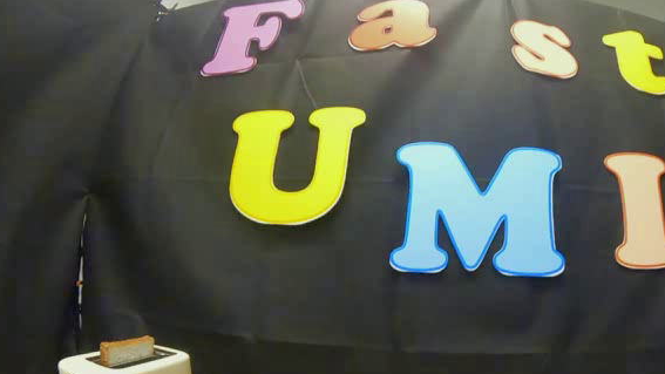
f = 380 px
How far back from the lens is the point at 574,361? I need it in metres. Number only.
0.537
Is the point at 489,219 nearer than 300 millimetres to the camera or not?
no
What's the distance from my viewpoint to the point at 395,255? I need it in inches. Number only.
27.4
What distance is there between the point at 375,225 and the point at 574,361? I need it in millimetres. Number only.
493
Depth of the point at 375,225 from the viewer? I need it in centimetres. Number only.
73.3
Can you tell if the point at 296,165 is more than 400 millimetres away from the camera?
yes
